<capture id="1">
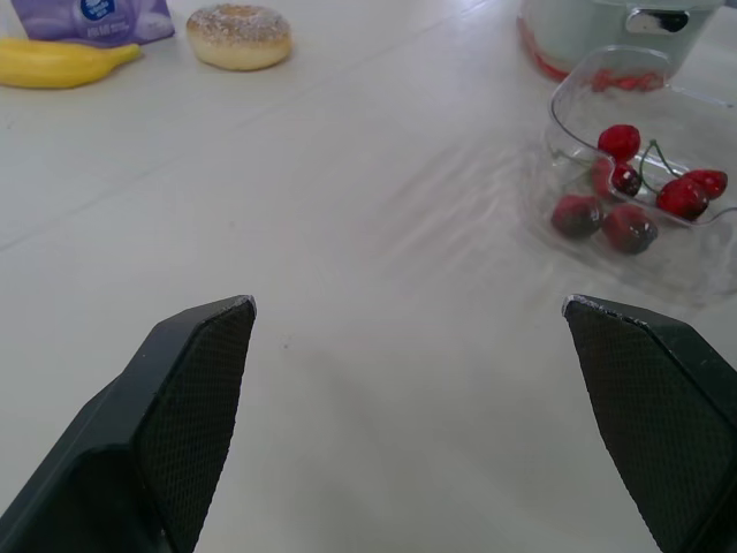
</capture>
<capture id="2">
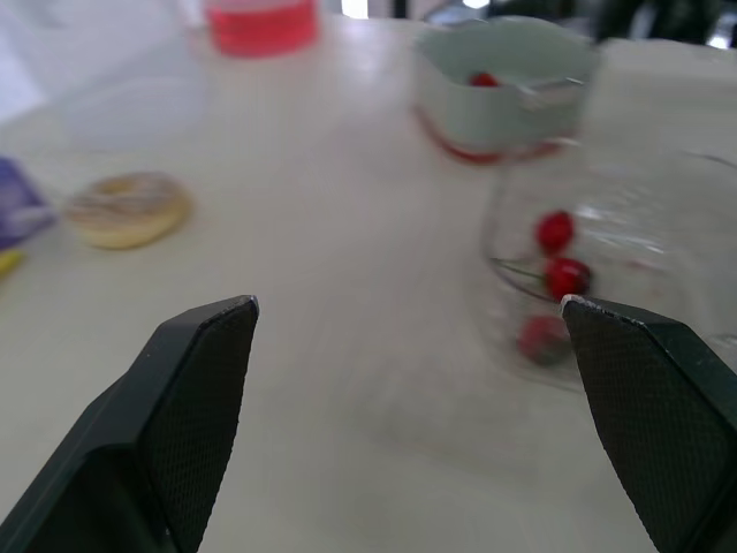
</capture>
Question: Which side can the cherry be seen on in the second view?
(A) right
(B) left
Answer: (A) right

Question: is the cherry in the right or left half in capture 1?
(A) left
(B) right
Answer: (B) right

